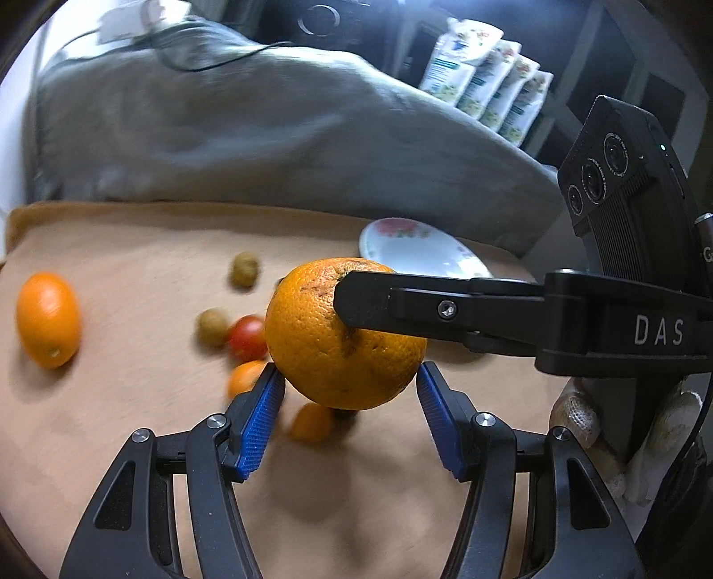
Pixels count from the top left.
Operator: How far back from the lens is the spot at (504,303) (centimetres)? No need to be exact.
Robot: 6
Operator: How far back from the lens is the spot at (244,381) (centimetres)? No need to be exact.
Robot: 15
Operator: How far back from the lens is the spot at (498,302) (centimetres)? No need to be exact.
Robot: 6
